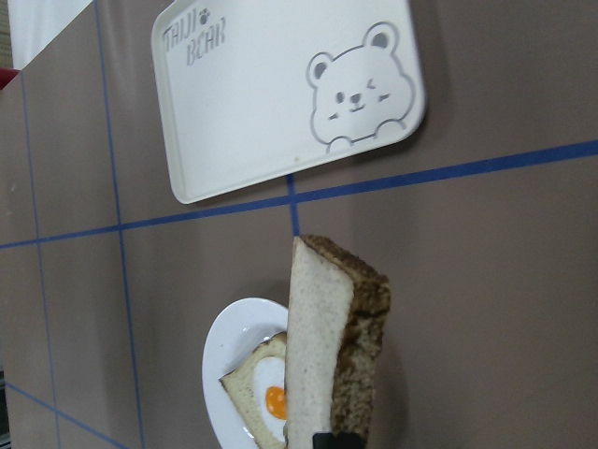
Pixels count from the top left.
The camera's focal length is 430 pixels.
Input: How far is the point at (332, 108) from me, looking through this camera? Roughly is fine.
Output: around 17 inches
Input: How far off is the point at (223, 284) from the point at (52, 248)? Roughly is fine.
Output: around 22 inches
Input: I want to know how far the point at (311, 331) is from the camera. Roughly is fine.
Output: around 6 inches
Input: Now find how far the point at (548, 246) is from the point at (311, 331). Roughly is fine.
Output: around 9 inches
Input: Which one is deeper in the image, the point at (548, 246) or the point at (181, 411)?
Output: the point at (181, 411)
